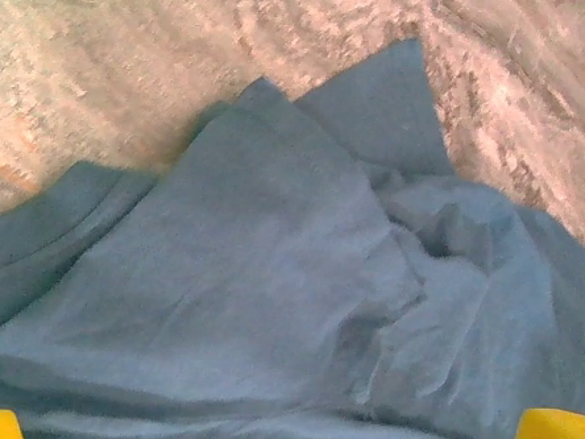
The photo places the point at (536, 401) at a depth of 442 millimeters.
Of the point at (236, 160) and the point at (361, 334), the more distant from the viewpoint is the point at (361, 334).
The point at (83, 186) is at a depth of 214 millimeters.
The distance from the camera to the point at (328, 264) is 279 millimeters.
In the real scene, the point at (83, 186) and the point at (361, 334) are separated by 178 millimeters, point to point.
Judging by eye, the point at (214, 255) is 238 millimeters from the camera.
The segment joining the point at (273, 128) and the point at (328, 264) has a length of 78 millimeters.
Along the camera's viewing axis, the point at (273, 128) is 255 millimeters out.
